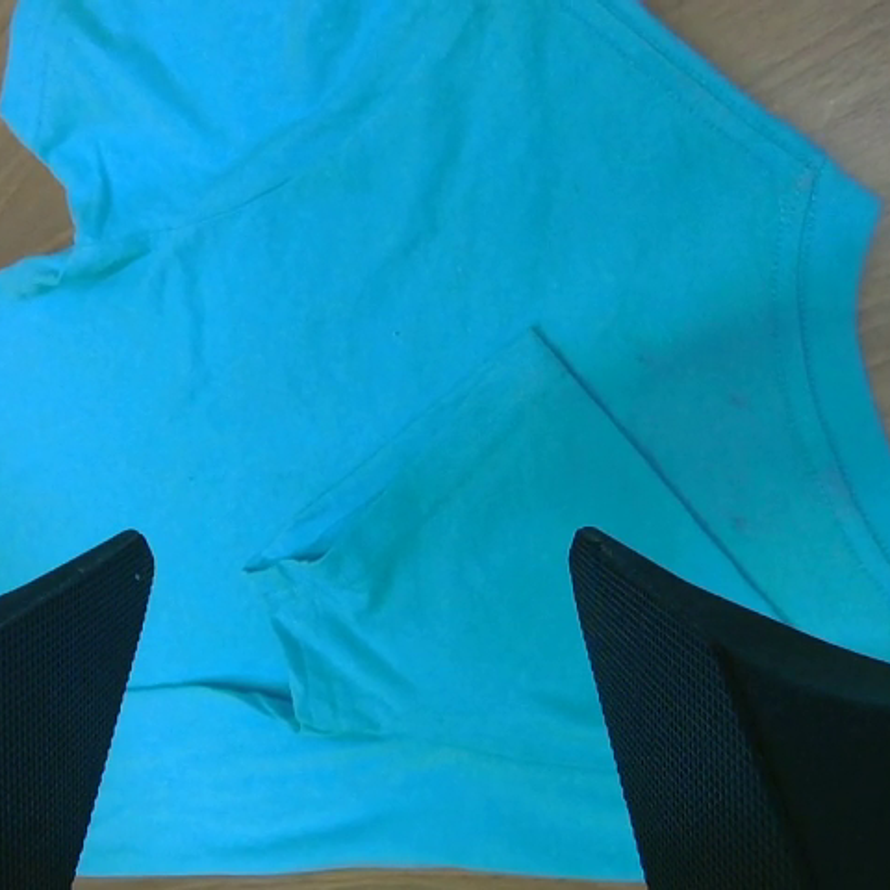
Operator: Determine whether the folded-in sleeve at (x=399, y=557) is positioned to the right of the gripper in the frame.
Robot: yes
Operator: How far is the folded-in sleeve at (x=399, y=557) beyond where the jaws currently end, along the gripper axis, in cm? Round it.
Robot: I'd say 7 cm.
